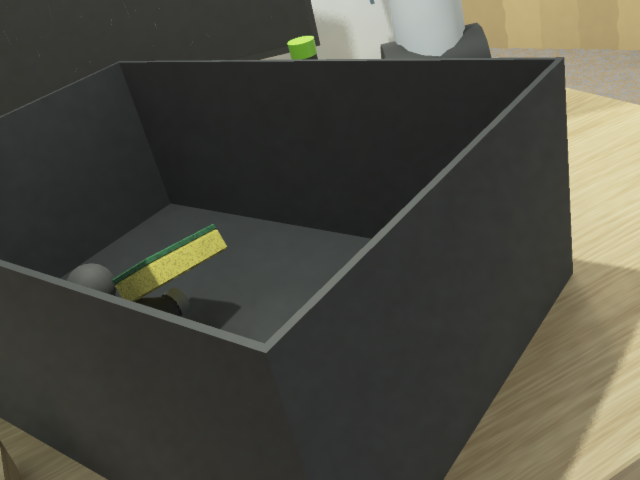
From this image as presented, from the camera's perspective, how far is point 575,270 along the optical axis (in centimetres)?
69.3

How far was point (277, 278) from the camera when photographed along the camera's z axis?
0.79m

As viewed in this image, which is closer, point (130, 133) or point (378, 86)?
point (378, 86)

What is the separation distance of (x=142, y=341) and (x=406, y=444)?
0.606ft

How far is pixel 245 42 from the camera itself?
41.46 inches

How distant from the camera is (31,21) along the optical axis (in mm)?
1018

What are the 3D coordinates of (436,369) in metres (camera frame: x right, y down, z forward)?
(0.080, 0.089, 0.476)

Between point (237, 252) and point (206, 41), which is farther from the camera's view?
point (206, 41)

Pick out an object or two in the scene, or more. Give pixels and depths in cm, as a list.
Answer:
- sponge (169,264): 66.5 cm

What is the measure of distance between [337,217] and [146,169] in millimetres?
318

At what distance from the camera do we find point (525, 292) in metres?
0.59

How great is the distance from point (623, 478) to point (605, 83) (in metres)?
2.83

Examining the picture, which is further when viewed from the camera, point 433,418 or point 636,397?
point 636,397

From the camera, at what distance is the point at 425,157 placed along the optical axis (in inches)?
28.15

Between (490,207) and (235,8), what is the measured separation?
65.9 centimetres

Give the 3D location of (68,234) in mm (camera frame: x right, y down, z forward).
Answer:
(-329, -7, 910)

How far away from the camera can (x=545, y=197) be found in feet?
1.95

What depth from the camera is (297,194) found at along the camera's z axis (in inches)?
33.90
